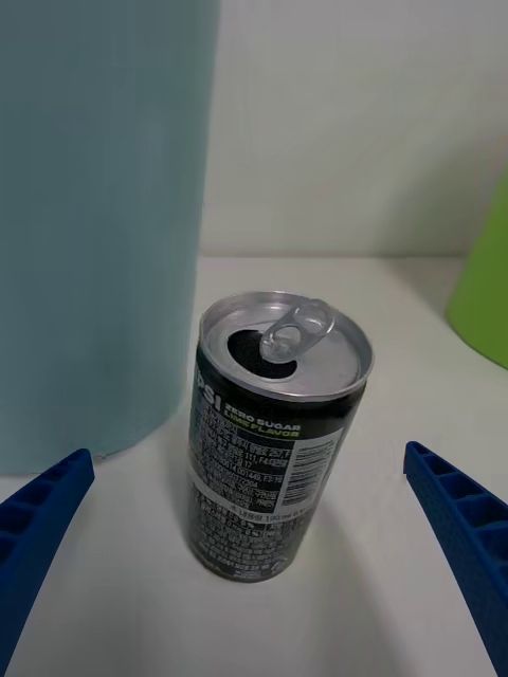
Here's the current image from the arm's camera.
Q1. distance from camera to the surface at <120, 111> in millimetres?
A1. about 119 mm

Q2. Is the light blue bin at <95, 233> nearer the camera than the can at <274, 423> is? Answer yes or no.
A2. no

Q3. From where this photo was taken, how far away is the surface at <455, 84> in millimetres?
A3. about 362 mm

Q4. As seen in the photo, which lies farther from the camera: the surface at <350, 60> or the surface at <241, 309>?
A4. the surface at <350, 60>

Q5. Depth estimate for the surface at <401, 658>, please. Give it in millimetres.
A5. about 147 mm

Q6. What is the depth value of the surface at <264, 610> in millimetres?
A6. about 155 mm

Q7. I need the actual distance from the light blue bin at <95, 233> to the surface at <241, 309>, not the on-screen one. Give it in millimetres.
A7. about 54 mm

